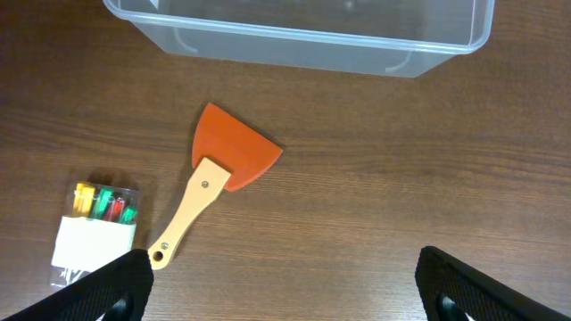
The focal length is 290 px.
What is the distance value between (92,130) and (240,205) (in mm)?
186

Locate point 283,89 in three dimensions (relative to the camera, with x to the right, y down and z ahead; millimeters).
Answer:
(-3, -81, 329)

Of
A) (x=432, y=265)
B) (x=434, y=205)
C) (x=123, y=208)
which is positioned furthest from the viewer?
(x=434, y=205)

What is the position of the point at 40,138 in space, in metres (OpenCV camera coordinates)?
(-0.274, -0.025, 0.319)

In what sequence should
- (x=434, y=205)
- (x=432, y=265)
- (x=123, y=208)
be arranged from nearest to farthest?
(x=432, y=265) → (x=123, y=208) → (x=434, y=205)

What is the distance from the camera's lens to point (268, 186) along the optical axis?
320mm

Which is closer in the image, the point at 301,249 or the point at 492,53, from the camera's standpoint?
the point at 301,249

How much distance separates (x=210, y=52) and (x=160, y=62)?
6.8cm

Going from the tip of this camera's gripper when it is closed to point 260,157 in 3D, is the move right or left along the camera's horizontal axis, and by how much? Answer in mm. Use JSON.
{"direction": "left", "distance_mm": 26}

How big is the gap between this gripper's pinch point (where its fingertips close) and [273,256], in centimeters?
23.1

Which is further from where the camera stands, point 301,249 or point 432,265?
point 301,249

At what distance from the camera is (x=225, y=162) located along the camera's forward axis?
31.1 cm

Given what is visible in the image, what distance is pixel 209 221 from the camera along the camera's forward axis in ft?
1.037

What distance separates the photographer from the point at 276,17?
334 mm

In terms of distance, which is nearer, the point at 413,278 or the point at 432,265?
the point at 432,265

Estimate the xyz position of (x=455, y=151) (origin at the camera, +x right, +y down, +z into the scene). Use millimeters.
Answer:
(192, -11, 327)

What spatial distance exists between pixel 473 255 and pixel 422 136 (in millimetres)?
143

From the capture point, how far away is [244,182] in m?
0.311

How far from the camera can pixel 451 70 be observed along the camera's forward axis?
0.333 m

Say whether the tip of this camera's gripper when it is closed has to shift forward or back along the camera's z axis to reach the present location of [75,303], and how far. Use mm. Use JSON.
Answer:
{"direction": "back", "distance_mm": 33}

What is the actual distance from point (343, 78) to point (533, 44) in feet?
0.760

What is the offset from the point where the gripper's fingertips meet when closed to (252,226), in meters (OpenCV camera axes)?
(-0.035, 0.037, 0.221)

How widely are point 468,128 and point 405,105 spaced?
77mm

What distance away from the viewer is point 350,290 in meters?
0.314

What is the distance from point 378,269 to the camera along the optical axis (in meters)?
0.316

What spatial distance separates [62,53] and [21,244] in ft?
0.708

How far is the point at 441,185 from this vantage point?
324 millimetres
